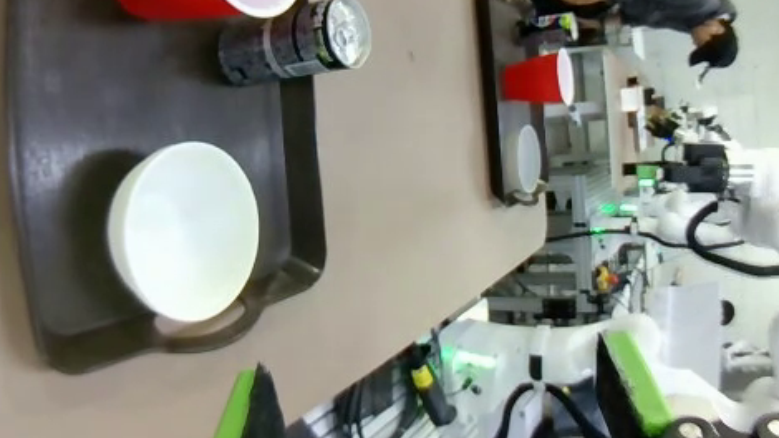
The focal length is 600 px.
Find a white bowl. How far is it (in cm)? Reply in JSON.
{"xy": [183, 221], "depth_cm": 37.3}
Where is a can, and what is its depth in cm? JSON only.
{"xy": [322, 37], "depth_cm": 43.9}
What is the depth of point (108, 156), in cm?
37.8
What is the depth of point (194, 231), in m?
0.380
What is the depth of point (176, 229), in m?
0.369
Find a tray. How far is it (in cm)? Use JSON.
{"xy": [108, 87], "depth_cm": 38.0}
